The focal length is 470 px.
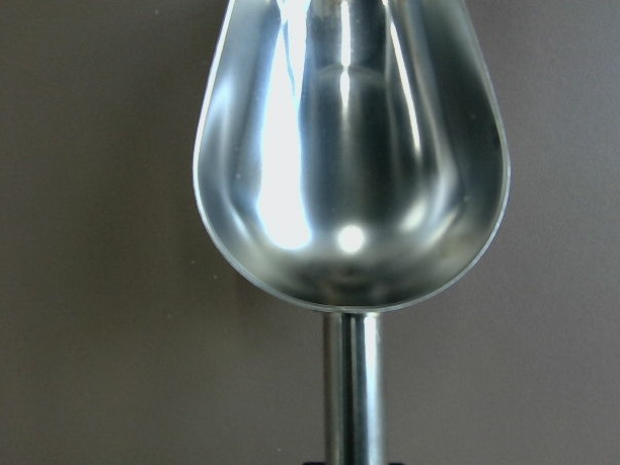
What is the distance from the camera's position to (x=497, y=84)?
0.670 ft

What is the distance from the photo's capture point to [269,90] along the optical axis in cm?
15.8

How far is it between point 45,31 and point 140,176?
3.09 inches

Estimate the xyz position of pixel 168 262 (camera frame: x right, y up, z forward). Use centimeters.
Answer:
(-6.4, -1.4, 21.4)

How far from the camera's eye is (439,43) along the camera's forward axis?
0.170 meters

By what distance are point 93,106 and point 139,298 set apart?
89 millimetres

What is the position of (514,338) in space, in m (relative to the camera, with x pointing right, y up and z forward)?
(0.091, -0.047, 0.208)

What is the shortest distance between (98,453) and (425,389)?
0.505ft

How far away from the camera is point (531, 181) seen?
0.205 meters

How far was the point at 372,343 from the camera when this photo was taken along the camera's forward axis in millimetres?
123

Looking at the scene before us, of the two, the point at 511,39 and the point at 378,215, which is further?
the point at 511,39

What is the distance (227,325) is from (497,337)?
12.1cm

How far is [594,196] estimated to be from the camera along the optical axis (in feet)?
0.668

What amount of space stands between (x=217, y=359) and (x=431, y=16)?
0.168m

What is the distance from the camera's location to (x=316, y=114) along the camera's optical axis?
15.8 centimetres

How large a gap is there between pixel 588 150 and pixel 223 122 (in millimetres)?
158

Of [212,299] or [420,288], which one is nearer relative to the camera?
[420,288]

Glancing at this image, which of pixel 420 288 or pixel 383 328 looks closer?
pixel 420 288

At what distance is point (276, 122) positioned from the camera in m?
0.156

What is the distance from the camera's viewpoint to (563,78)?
0.665 ft

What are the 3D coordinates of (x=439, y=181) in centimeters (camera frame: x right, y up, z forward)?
(4.2, 1.7, 15.3)
